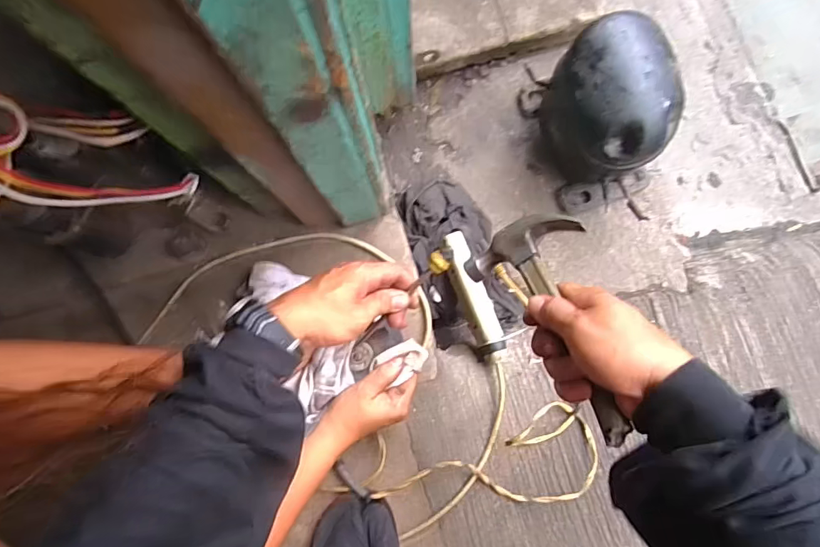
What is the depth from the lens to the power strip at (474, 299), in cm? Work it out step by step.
Edges: (446, 235), (496, 352)
Actual size parallel to the image plane ~ 16.6 cm
Size in pixels = sqrt((496 - 446)**2 + (352 - 235)**2) = 127 px
Focal length ~ 460 px
Distance = focal length * actual size / size in pixels = 460 * 16.6 / 127 = 60.1 cm
